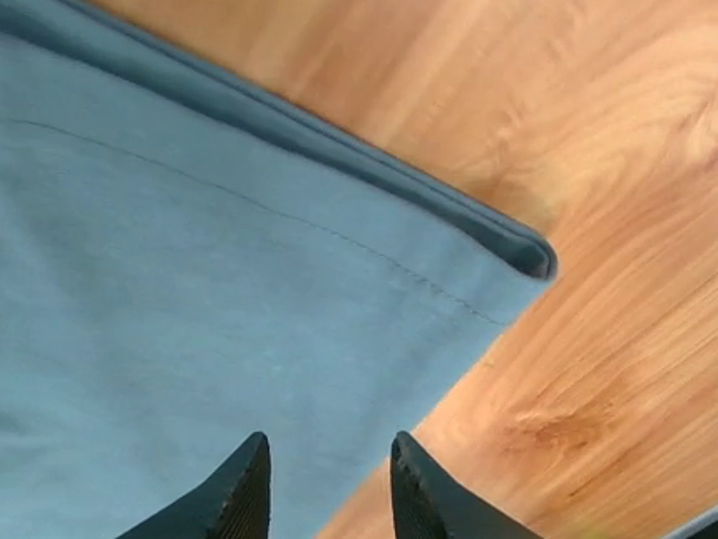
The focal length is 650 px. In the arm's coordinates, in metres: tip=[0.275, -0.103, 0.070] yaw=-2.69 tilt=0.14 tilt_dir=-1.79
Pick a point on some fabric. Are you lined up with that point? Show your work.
Fabric: pixel (99, 261)
Spot straight below the gripper: (317, 310)
Offset right in the picture ≈ -0.056 m
Offset up in the picture ≈ 0.022 m
Picture right, in the arm's axes = (cos(yaw), sin(yaw)) = (cos(-2.69), sin(-2.69)) = (-0.900, -0.436)
Picture up, in the arm's axes = (-sin(yaw), cos(yaw)) = (0.436, -0.900)
Move = offset right * picture right + offset up * picture up = -0.056 * (-0.900, -0.436) + 0.022 * (0.436, -0.900) = (0.060, 0.005) m
New position = tip + move = (0.275, -0.103) + (0.060, 0.005) = (0.335, -0.098) m
Distance to move = sqrt(0.060^2 + 0.005^2) = 0.060 m
Lined up (within 0.02 m)? 0.060 >= 0.02, so no
